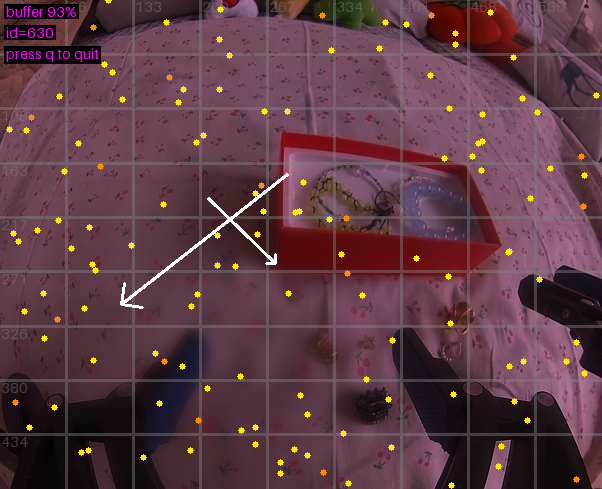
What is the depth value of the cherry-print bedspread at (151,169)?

about 0.236 m

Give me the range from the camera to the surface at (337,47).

about 0.357 m

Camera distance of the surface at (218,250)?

about 0.205 m

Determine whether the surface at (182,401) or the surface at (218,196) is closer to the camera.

the surface at (182,401)

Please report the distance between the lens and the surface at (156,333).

about 0.171 m

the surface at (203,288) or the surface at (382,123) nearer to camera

the surface at (203,288)

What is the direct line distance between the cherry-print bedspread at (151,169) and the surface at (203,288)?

about 0.141 m

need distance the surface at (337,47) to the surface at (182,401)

about 0.484 m

